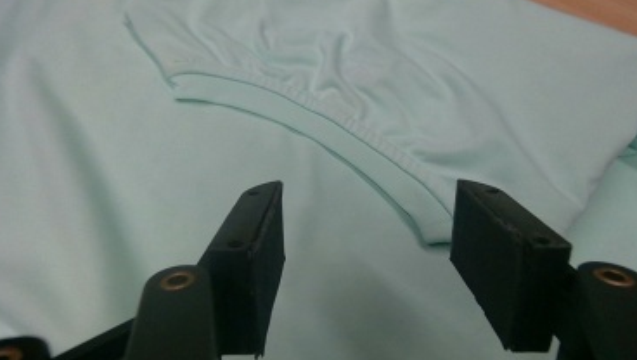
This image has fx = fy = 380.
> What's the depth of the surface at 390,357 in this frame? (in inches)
Close to 4.6 in.
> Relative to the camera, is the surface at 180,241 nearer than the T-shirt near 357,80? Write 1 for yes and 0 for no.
1
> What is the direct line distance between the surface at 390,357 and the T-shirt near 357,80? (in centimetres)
~11.5 cm
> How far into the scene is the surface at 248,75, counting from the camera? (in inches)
6.8 in, roughly.
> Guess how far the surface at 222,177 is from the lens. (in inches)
5.8 in, roughly.
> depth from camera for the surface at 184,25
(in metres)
Roughly 0.188 m.
